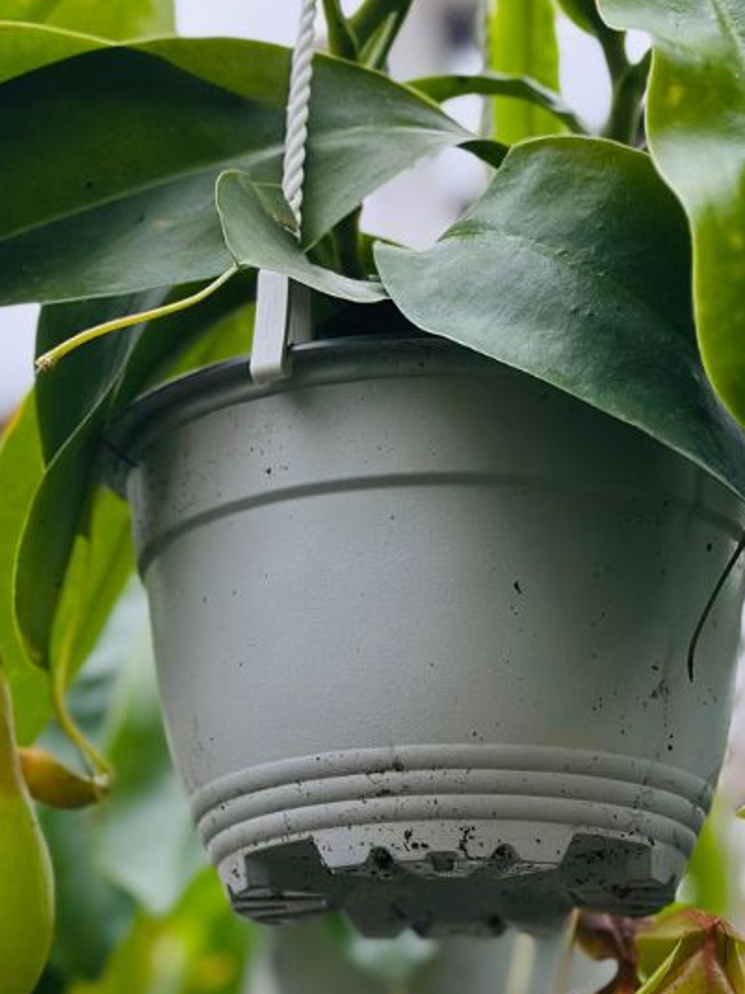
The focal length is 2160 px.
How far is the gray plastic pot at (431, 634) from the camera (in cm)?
59.5
